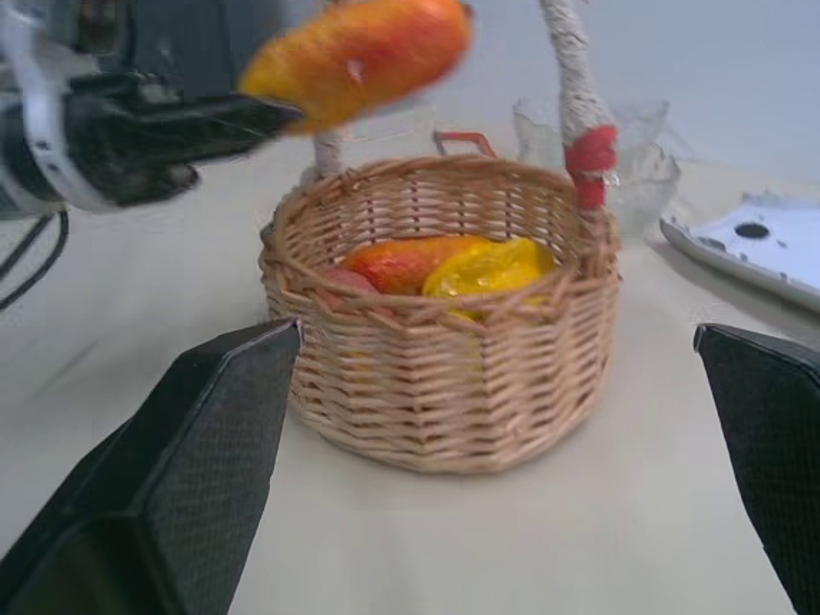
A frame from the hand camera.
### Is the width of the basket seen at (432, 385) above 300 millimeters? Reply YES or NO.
NO.

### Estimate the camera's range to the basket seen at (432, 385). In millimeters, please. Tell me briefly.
Roughly 248 millimeters from the viewpoint.

